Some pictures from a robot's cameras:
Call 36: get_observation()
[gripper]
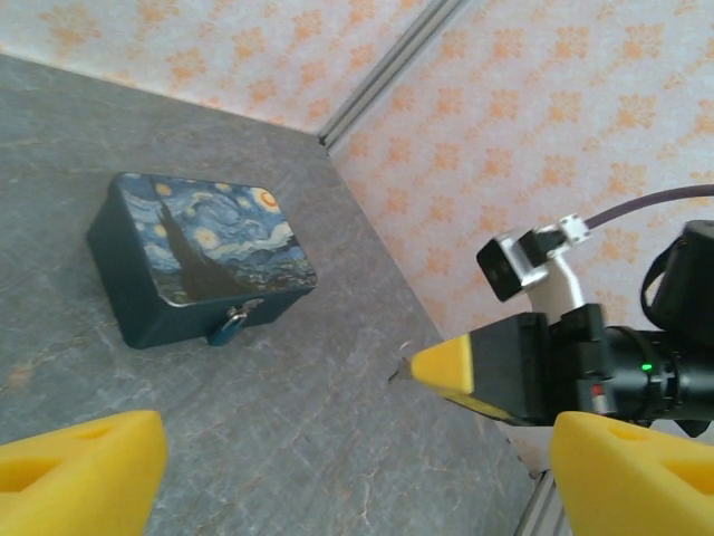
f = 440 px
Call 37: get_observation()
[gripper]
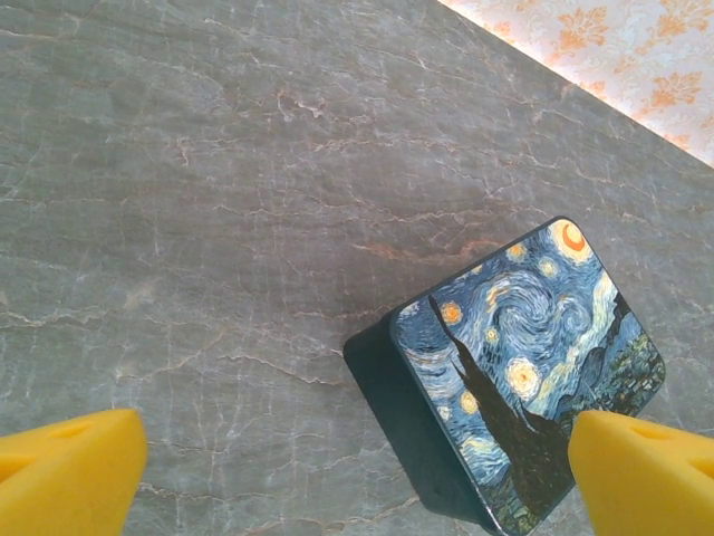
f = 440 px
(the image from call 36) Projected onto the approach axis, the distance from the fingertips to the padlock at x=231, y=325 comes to twenty-six centimetres.
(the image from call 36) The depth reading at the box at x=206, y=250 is thirty-seven centimetres.
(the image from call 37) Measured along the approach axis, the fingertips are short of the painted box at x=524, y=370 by thirteen centimetres.
